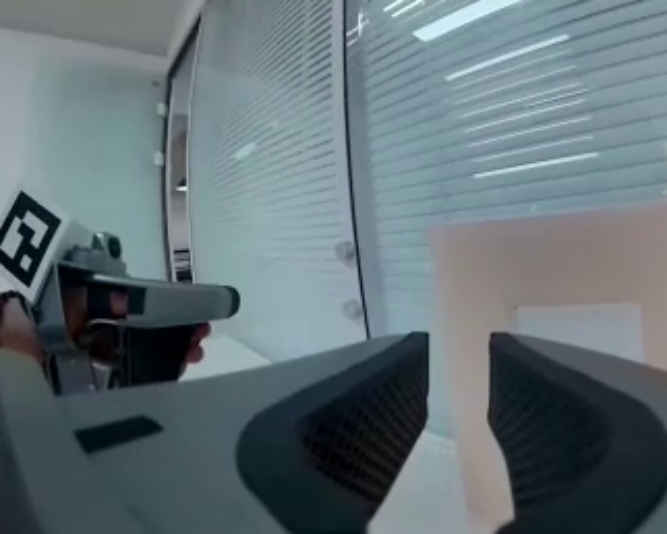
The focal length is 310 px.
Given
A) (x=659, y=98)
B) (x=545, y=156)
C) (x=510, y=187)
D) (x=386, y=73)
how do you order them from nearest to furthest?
(x=659, y=98)
(x=545, y=156)
(x=510, y=187)
(x=386, y=73)

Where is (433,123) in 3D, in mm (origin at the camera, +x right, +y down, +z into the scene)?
(131, -197, 386)

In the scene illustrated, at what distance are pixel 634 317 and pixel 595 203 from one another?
0.161 meters

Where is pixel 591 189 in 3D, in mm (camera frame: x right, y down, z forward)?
(260, -67, 241)

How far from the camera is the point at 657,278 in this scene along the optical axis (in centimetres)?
12.7

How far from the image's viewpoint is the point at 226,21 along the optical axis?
102.4 centimetres

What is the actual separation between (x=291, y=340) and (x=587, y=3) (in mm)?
836

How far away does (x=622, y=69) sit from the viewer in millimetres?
178

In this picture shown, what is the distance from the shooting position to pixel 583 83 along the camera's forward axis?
216mm

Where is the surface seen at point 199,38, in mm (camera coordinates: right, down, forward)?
(-737, -1023, 1310)

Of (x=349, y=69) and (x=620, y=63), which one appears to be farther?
(x=349, y=69)

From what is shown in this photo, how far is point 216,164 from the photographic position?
1.069 meters

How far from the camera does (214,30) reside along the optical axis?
3.723ft

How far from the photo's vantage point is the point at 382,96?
0.453 m

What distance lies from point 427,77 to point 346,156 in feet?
0.609

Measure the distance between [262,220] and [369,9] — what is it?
21.69 inches

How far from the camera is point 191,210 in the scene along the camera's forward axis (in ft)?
4.413

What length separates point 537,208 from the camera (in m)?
0.295

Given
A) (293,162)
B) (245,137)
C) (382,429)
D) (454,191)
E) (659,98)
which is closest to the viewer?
(382,429)

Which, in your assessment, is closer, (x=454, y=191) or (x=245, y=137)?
(x=454, y=191)

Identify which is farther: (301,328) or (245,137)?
(245,137)

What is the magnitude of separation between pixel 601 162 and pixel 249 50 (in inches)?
39.09

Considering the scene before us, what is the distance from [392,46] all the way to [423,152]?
196 millimetres
